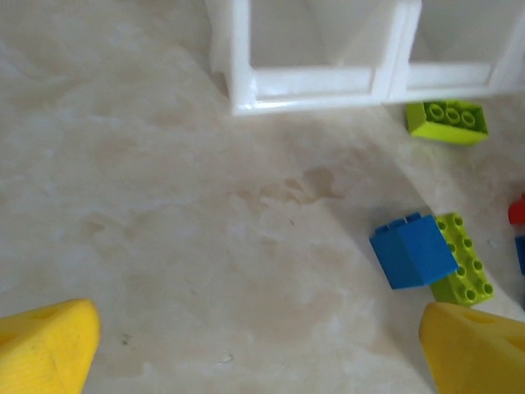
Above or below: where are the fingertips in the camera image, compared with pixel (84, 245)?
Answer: In the camera image, the fingertips are below pixel (84, 245).
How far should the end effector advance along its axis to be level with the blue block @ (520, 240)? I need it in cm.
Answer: 15.5 cm forward.
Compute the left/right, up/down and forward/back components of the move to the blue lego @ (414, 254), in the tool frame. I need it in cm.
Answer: The fingertips will meet the blue lego @ (414, 254) after a gripper-frame move of 9.8 cm to the right, 4.9 cm down and 9.9 cm forward.
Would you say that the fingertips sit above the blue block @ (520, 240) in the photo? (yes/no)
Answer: No.
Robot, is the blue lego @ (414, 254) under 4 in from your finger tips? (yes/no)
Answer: No.
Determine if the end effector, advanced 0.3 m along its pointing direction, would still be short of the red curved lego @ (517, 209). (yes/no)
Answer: No.
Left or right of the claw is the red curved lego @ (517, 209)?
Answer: Right, that's it.
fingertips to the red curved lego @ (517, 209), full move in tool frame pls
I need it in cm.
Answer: It's 21.8 cm to the right, 5.4 cm down and 17.1 cm forward in the gripper's frame.
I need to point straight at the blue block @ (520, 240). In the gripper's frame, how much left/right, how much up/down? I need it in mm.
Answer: The alignment correction needed for the blue block @ (520, 240) in the end effector's frame is 216 mm to the right and 74 mm down.
